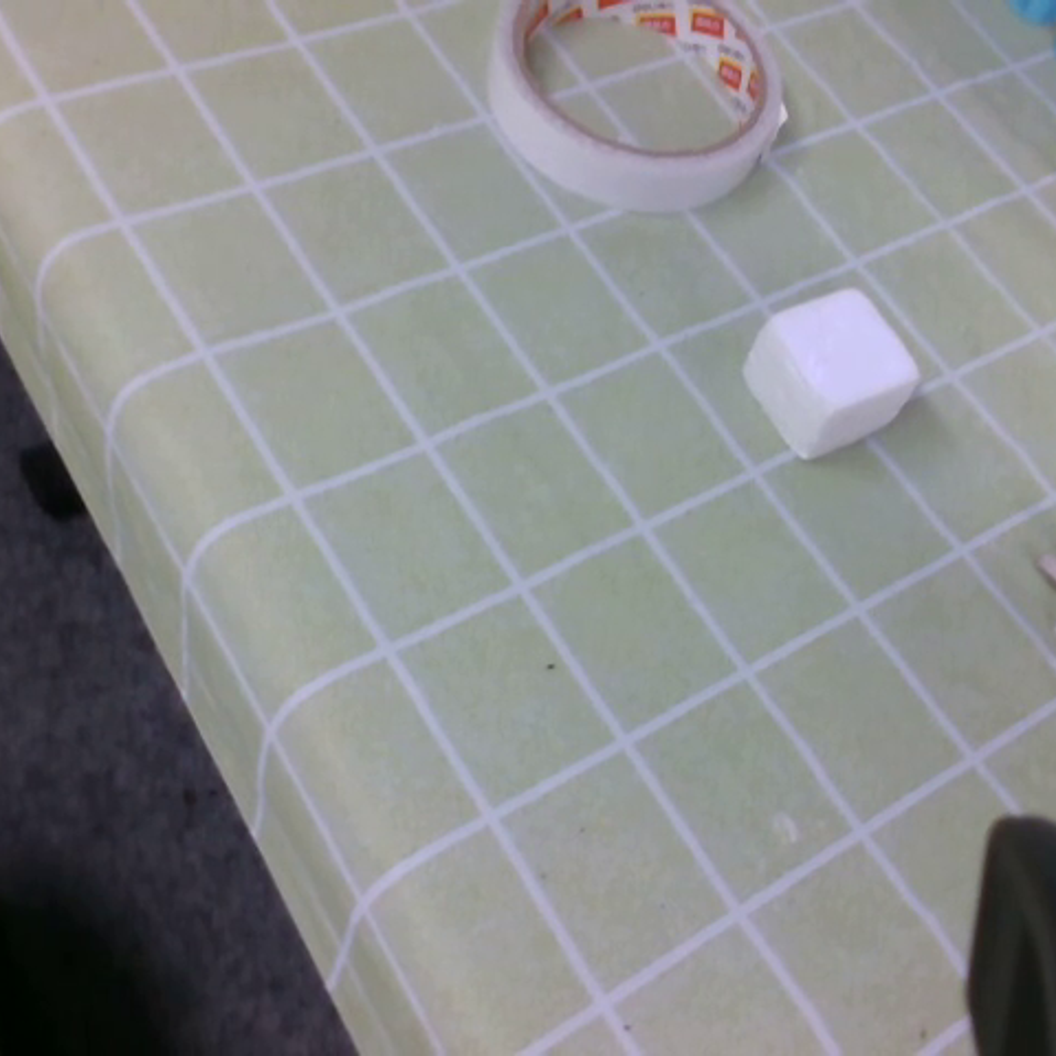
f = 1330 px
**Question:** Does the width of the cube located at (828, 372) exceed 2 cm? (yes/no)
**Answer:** Yes.

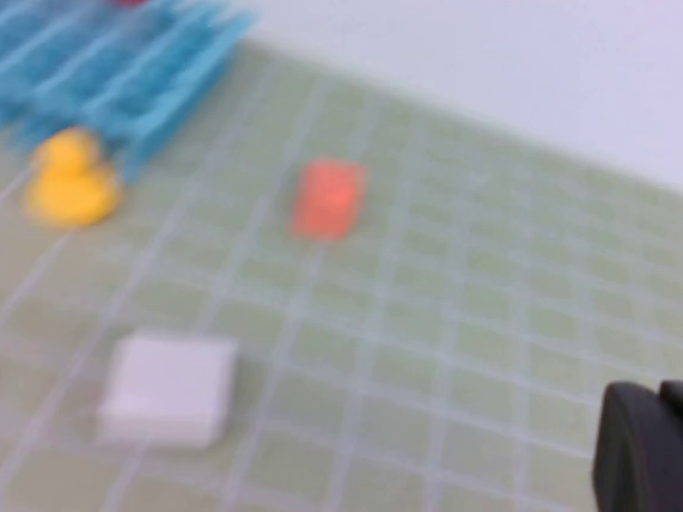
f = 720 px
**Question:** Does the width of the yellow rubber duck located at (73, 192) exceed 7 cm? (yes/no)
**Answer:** No.

